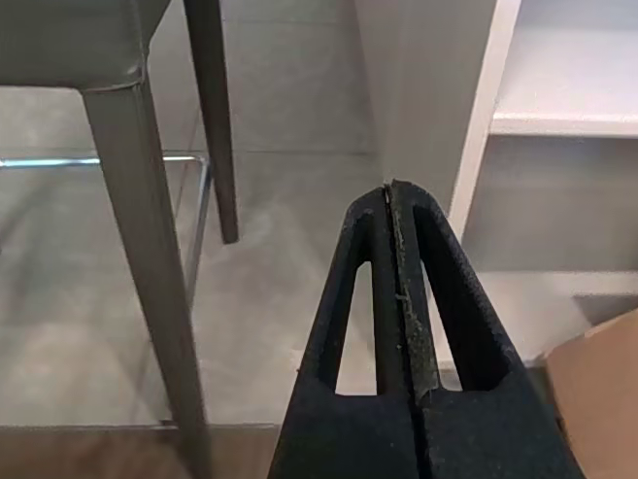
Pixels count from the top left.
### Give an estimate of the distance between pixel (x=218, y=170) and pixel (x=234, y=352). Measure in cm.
29

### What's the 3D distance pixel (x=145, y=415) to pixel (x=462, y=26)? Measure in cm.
65

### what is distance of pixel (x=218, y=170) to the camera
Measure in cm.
100

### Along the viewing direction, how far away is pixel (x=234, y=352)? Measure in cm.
96

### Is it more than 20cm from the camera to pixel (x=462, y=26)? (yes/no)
yes

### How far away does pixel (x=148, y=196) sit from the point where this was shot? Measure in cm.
50

